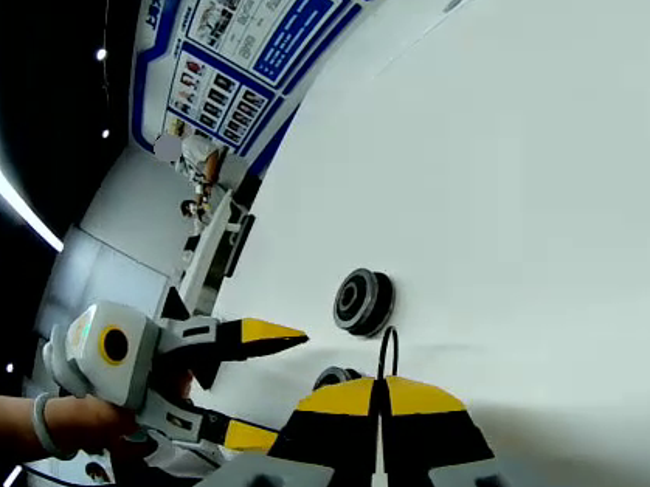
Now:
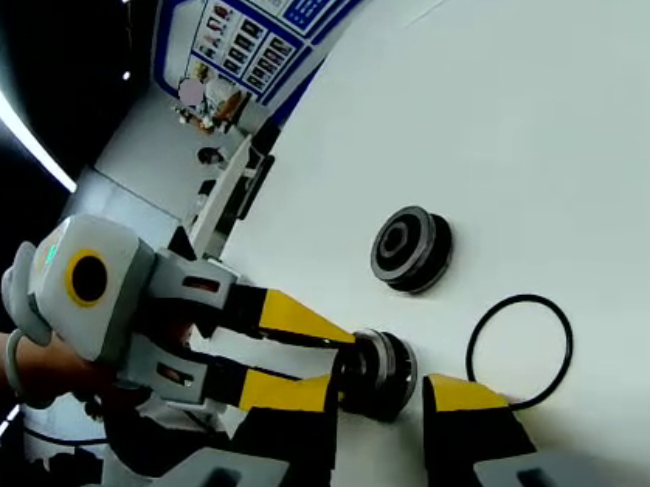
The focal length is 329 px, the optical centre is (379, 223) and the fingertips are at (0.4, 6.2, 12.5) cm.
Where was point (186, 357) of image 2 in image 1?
[187, 409]
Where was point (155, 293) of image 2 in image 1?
[164, 350]
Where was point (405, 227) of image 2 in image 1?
[355, 286]
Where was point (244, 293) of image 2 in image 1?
[229, 327]
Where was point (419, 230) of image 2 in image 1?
[365, 287]
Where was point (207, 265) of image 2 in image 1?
[199, 320]
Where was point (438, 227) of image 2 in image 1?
[380, 283]
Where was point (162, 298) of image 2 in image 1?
[170, 351]
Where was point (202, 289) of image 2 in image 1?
[199, 334]
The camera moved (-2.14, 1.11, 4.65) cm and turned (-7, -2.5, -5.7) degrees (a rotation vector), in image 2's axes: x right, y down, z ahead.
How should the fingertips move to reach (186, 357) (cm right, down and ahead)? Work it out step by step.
Match in image 1: (187, 409)
Lens distortion: too large to triangulate
Depth by eye ≈ 13.5 cm
Right of the camera ≈ -9.7 cm
Down from the camera ≈ 6.7 cm
From the fingertips = (right, down, depth) - fingertips = (-9.7, 6.7, 13.5) - (0.4, 6.2, 12.5) = (-10.1, 0.5, 1.0) cm
Between the fingers? no
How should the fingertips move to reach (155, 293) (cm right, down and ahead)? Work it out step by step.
Match in image 1: (164, 350)
Lens distortion: too large to triangulate
Depth by eye ≈ 14.8 cm
Right of the camera ≈ -12.3 cm
Down from the camera ≈ 3.9 cm
From the fingertips = (right, down, depth) - fingertips = (-12.3, 3.9, 14.8) - (0.4, 6.2, 12.5) = (-12.7, -2.3, 2.3) cm
Between the fingers? no
